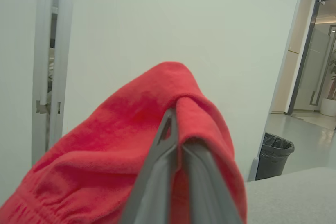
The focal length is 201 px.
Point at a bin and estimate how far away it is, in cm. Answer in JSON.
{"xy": [273, 155], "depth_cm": 110.6}
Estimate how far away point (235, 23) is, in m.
0.824
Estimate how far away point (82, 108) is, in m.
0.623
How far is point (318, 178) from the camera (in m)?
0.651
